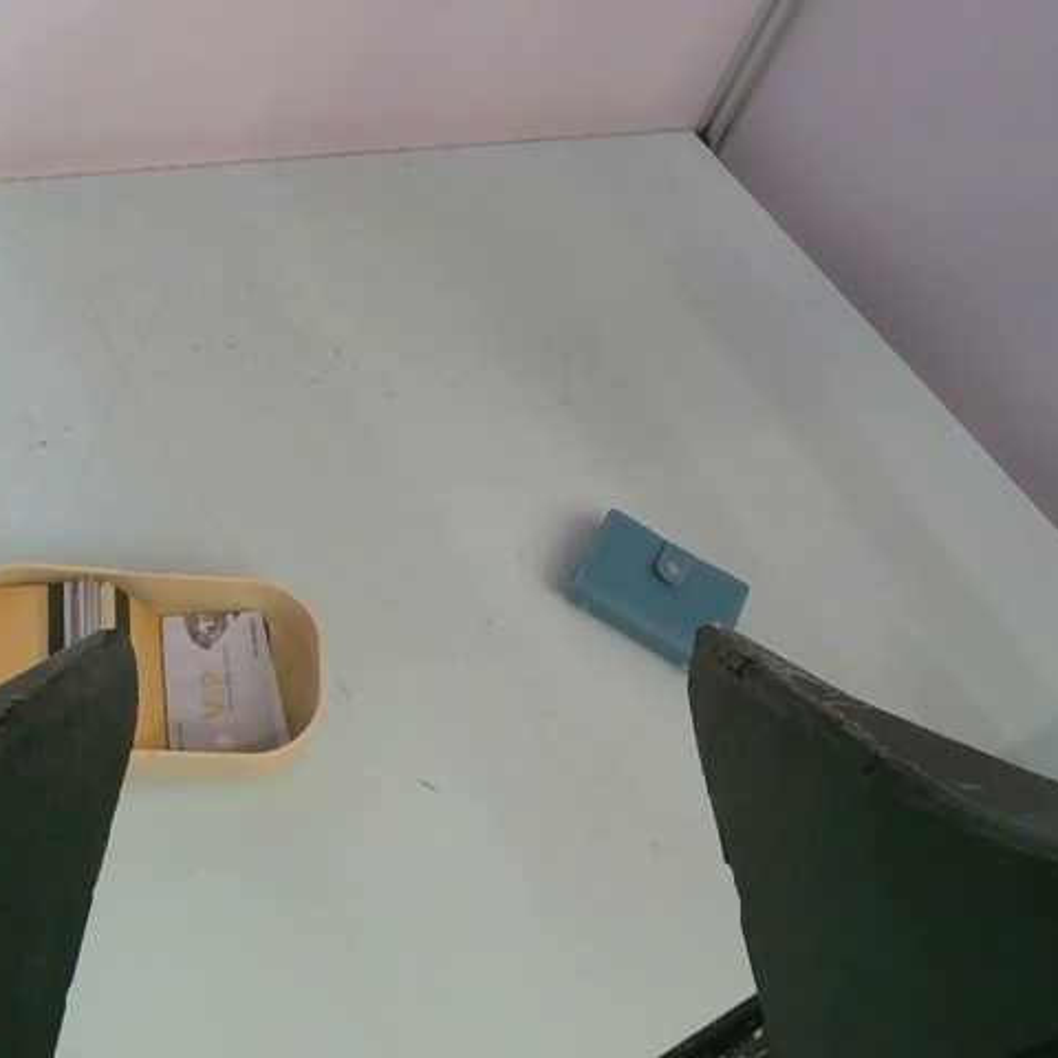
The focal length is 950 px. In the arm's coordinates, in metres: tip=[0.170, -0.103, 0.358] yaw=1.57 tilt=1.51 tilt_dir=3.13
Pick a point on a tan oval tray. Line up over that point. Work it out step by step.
Tan oval tray: pixel (179, 594)
Going straight down, the gripper lands at: (229, 1015)
Gap right in the picture ≈ -0.052 m
Gap up in the picture ≈ 0.199 m
Picture right, in the arm's axes = (cos(yaw), sin(yaw)) = (cos(1.57), sin(1.57)) = (0.001, 1.000)
Picture up, in the arm's axes = (-sin(yaw), cos(yaw)) = (-1.000, 0.001)
Move = gap right × picture right + gap up × picture up = -0.052 × (0.001, 1.000) + 0.199 × (-1.000, 0.001) = (-0.199, -0.052) m
Goal = tip + move = (0.170, -0.103) + (-0.199, -0.052) = (-0.029, -0.155) m
Length of the move = √((-0.199)² + (-0.052)²) = 0.206 m
Lined up before moving (within 0.02 m)? 0.206 ≥ 0.02, so no
